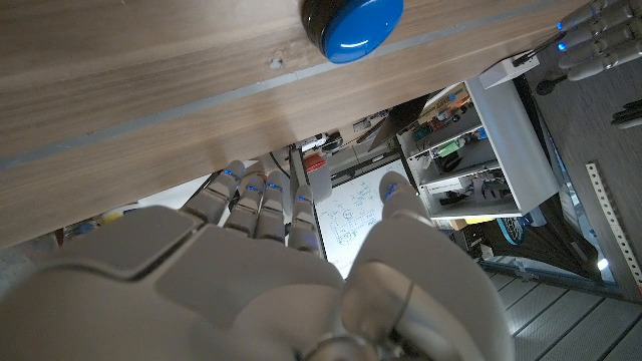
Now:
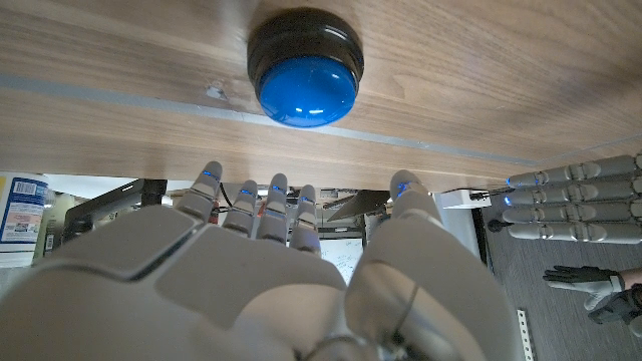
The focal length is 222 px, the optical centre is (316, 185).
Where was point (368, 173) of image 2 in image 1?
[404, 84]
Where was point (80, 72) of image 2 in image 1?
[185, 92]
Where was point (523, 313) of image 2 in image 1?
[593, 165]
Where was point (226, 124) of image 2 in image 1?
[282, 90]
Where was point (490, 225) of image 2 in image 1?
[539, 88]
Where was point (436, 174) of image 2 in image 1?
[471, 56]
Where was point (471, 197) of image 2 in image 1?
[515, 63]
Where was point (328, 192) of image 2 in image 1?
[361, 123]
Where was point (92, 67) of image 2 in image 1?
[193, 84]
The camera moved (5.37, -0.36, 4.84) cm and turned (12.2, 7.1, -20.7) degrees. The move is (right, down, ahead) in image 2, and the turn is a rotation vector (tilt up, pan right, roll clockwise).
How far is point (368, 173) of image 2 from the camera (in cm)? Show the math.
Match in image 1: (404, 84)
Lens distortion: small, but non-square pixels can throw off triangulation
Depth ≈ 46.1 cm
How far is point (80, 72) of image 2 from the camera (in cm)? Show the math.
Match in image 1: (185, 92)
Lens distortion: small, but non-square pixels can throw off triangulation
Depth ≈ 16.6 cm
